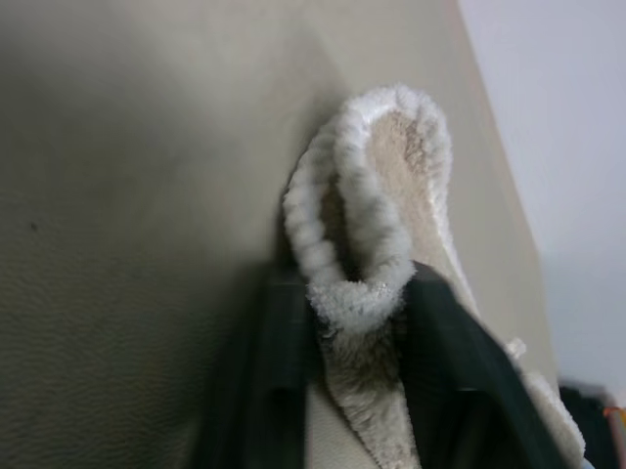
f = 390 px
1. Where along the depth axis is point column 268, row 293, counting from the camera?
~7.3 centimeters
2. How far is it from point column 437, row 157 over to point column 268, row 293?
~7.9 centimeters
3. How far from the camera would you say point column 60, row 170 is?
~6.2 centimeters
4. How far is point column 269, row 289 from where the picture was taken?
~7.5 centimeters
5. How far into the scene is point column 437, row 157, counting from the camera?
~12.4 centimeters
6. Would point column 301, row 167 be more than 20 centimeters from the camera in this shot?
No
